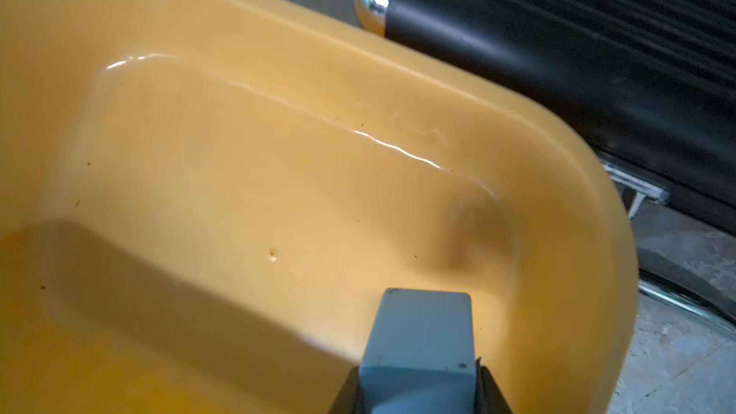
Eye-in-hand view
If you faced the camera, which of your ears, right or left, would be farther from the black case @ (x=636, y=51)? Format: JSON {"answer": "right"}
Suppose two grippers wait at opposite side edges of the image. Which one, left or right, has the longer reach to the black case @ (x=636, y=51)? Format: JSON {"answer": "left"}
